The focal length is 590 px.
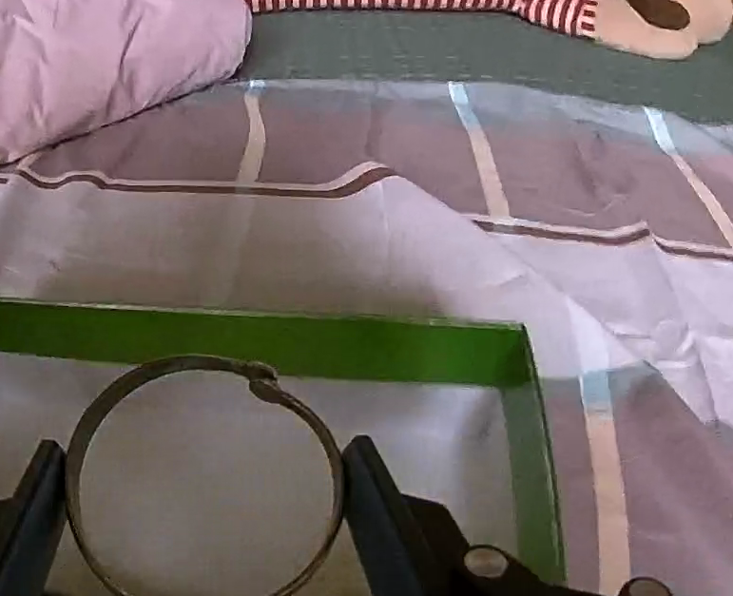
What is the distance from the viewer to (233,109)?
0.499m

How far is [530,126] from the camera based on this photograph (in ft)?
1.596

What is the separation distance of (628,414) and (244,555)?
186mm

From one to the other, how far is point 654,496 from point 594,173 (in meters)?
0.277

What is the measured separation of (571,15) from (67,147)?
0.665 m

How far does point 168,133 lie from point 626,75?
530mm

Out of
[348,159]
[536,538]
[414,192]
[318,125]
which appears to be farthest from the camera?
[318,125]

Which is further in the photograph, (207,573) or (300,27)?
(300,27)

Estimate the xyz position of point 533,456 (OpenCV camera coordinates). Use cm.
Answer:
(5.7, 5.0, 18.2)

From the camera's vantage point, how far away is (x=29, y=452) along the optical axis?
0.753 ft

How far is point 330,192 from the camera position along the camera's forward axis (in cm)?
40.0

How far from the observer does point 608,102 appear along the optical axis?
1.797ft

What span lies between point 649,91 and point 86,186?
0.600 meters

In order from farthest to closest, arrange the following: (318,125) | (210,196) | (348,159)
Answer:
(318,125), (348,159), (210,196)

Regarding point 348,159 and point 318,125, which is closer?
point 348,159

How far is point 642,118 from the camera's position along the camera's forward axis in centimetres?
50.5

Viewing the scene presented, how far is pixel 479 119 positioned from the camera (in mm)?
496

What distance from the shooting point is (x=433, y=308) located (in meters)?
0.319

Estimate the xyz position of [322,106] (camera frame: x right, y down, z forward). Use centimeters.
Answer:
(-3.4, -16.9, 50.3)

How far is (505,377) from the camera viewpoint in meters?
0.220

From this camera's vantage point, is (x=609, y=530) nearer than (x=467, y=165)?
Yes

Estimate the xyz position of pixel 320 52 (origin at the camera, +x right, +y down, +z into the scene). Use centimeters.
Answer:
(-4.0, -27.5, 62.0)

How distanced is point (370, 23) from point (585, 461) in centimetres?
63.6
